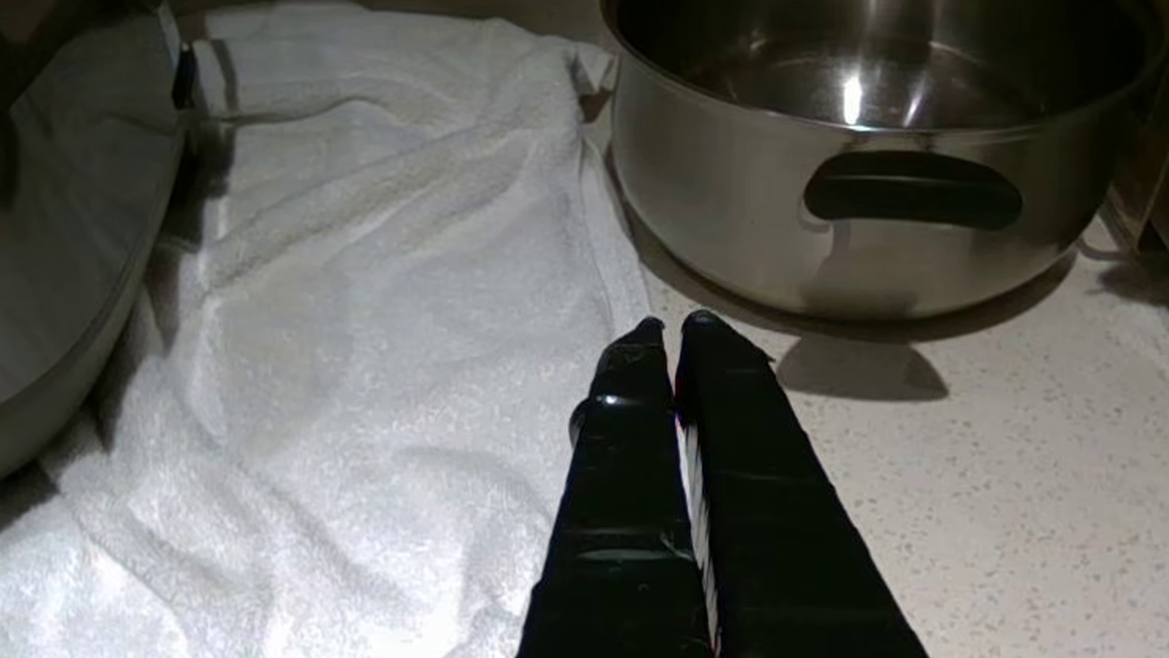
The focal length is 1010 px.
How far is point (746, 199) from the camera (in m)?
0.428
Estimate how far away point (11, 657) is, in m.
0.343
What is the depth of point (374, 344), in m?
0.458
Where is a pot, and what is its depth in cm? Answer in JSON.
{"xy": [890, 71], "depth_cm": 56.5}
